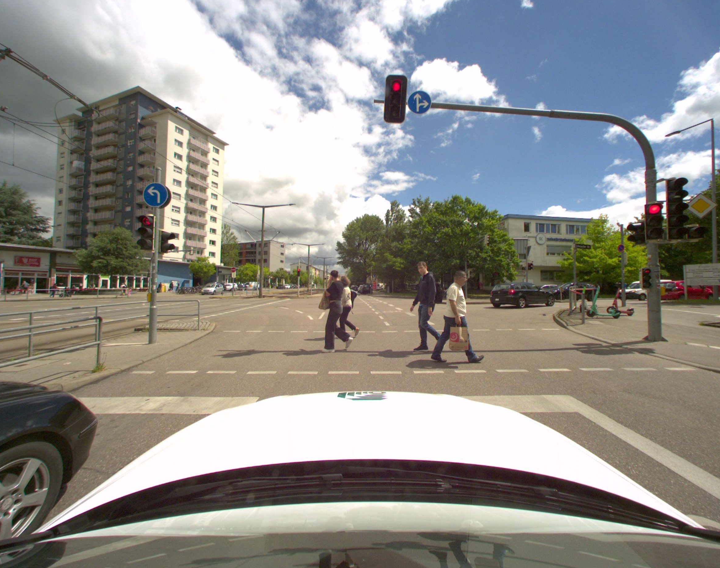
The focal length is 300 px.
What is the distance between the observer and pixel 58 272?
42.6 m

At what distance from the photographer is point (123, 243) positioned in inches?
1593

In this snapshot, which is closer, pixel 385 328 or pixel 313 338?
pixel 313 338

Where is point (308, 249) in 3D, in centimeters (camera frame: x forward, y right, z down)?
(6089, -1052, -705)

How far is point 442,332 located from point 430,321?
64 cm

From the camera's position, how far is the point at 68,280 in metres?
43.1

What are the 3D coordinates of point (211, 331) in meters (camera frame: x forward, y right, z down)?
(9.12, -4.56, 1.43)

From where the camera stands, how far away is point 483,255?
31543 mm

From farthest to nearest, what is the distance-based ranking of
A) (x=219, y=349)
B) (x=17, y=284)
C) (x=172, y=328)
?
(x=17, y=284) > (x=172, y=328) > (x=219, y=349)

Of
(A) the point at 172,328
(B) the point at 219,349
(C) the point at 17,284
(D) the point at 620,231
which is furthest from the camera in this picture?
(C) the point at 17,284

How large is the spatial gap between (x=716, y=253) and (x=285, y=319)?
23.1m

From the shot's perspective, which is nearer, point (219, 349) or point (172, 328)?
point (219, 349)

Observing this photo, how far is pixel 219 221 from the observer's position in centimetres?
7146

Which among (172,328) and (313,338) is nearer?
(313,338)

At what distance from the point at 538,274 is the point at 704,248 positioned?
76.7ft

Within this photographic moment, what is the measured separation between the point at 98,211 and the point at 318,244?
164 feet

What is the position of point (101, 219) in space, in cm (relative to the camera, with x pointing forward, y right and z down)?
(6325, -5528, -1356)

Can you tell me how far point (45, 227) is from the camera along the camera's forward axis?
59305 mm

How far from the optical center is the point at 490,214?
115ft

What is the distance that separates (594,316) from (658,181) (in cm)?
574

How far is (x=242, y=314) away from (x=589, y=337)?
1317 centimetres

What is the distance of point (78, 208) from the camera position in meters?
66.3

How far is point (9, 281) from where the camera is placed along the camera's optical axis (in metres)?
38.7
